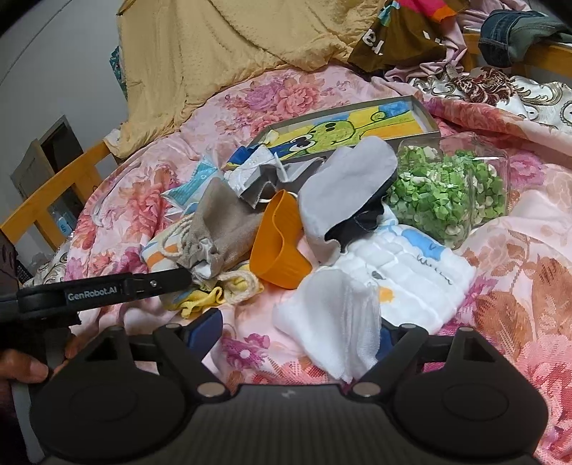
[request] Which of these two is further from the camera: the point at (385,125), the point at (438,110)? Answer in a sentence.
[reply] The point at (385,125) is further away.
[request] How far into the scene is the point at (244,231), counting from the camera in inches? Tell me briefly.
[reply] 10.1 inches or so.
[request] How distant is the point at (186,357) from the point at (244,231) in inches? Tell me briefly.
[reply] Looks like 7.6 inches.
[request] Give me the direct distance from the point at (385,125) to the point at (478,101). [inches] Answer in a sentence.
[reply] That's roughly 7.8 inches.
